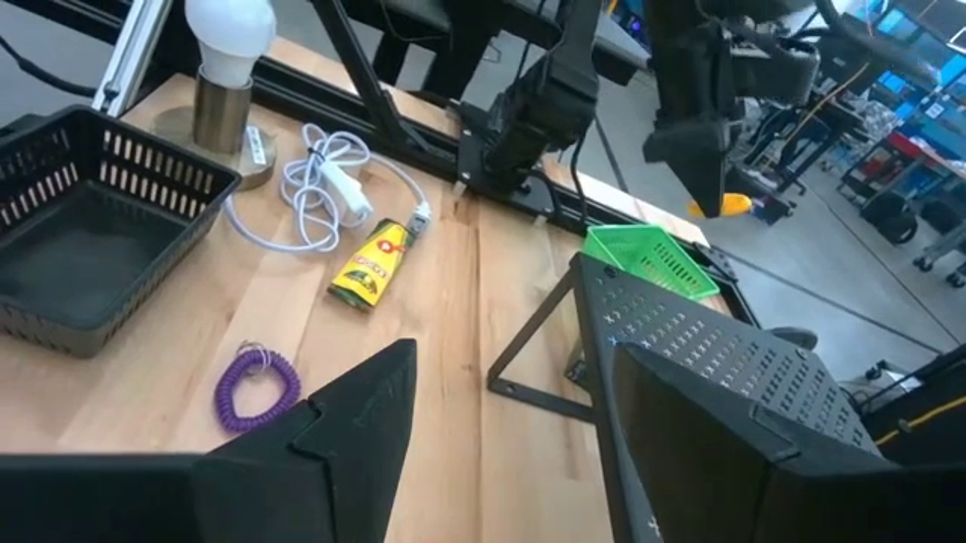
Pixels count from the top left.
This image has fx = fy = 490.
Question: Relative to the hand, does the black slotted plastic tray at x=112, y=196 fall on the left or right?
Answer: Left

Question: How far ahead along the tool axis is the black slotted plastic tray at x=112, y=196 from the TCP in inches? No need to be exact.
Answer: Approximately 10 inches

